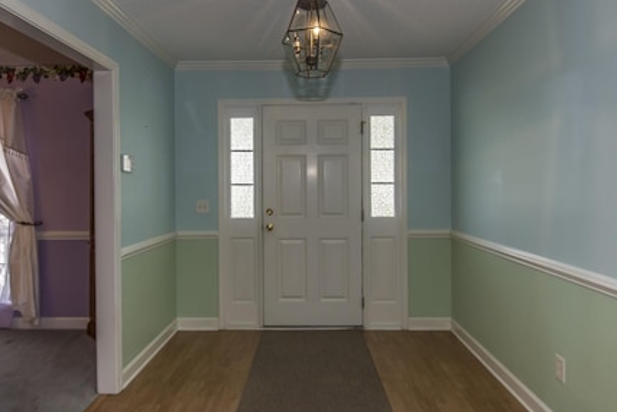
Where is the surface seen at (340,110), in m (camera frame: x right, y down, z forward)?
(0.30, -0.90, 4.00)

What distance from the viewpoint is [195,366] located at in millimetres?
3314

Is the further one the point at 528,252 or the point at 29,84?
the point at 29,84

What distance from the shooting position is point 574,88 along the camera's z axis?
2.07 metres

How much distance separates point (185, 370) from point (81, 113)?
2535 millimetres

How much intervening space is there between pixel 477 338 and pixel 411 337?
2.04ft

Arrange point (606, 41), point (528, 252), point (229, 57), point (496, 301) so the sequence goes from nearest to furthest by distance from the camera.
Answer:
point (606, 41) < point (528, 252) < point (496, 301) < point (229, 57)

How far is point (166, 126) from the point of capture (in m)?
3.80

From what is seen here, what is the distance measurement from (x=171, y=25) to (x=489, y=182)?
2552mm

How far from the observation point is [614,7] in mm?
1760

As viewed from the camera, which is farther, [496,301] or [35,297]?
[35,297]

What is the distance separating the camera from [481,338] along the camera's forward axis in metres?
3.35

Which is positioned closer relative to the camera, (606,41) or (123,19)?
(606,41)

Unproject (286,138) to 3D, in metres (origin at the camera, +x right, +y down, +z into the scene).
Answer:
(-0.20, -0.64, 4.04)

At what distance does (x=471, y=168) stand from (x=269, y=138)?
1.80m

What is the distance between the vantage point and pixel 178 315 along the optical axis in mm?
4135

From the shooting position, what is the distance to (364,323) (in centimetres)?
412

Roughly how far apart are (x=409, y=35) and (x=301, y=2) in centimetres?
156

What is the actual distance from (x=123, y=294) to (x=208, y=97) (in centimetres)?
194

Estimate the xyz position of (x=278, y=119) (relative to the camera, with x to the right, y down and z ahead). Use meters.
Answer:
(-0.28, -0.82, 4.02)

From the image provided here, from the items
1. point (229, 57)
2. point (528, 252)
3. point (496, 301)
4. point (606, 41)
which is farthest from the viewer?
point (229, 57)

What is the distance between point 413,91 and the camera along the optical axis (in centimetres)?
397

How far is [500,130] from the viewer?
115 inches
